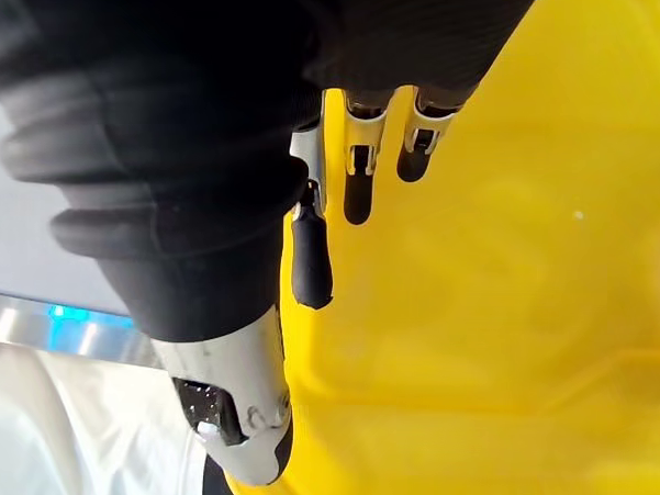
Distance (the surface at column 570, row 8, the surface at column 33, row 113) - 285 mm.
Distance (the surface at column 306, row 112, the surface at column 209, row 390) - 57 mm.
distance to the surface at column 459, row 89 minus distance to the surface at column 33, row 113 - 43 mm.
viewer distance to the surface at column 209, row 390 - 64 mm.
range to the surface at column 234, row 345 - 61 mm.
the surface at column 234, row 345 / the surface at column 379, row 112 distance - 101 mm.
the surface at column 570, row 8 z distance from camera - 213 mm.
